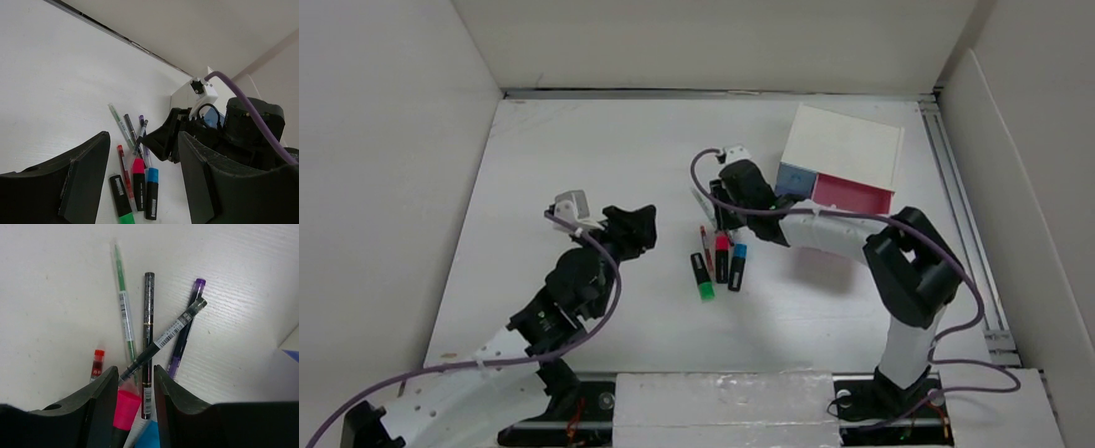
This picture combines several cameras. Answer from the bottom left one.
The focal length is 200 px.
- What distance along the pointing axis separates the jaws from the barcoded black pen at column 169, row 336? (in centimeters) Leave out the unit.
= 3.8
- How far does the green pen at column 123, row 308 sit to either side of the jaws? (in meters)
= left: 0.013
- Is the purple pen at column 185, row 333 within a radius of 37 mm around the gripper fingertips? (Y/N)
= N
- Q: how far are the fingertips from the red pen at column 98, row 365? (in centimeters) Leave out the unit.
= 6.0
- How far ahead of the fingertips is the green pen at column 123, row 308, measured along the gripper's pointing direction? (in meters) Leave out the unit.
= 0.068
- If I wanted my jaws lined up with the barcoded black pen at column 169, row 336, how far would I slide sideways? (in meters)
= right: 0.029
